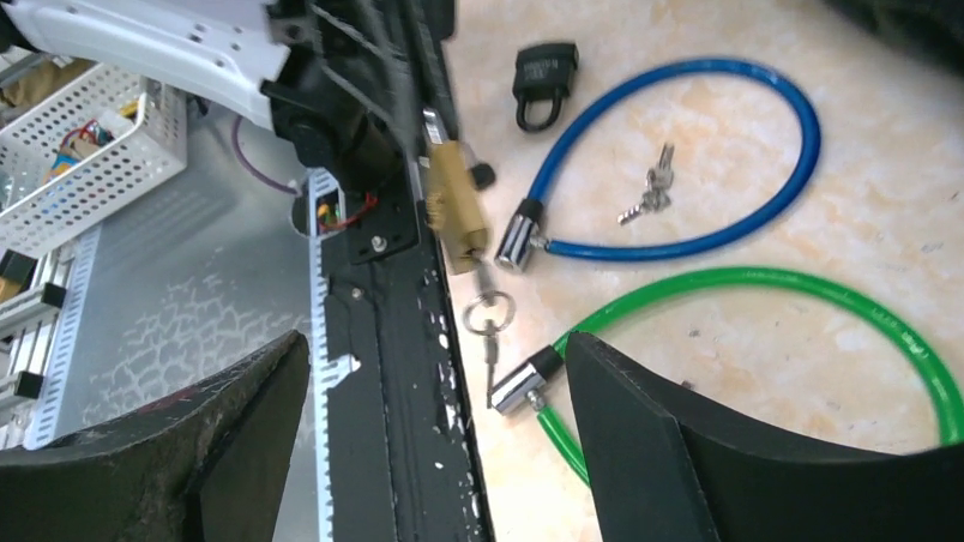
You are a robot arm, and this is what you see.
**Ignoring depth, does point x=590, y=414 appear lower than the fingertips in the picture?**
yep

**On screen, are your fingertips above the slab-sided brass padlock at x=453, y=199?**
nope

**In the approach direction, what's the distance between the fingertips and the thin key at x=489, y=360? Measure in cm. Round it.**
approx. 12cm

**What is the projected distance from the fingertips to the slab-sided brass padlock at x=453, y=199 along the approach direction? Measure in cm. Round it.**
approx. 3cm

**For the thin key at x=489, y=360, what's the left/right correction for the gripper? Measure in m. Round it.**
0.03m right

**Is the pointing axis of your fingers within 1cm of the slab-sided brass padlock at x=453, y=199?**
nope

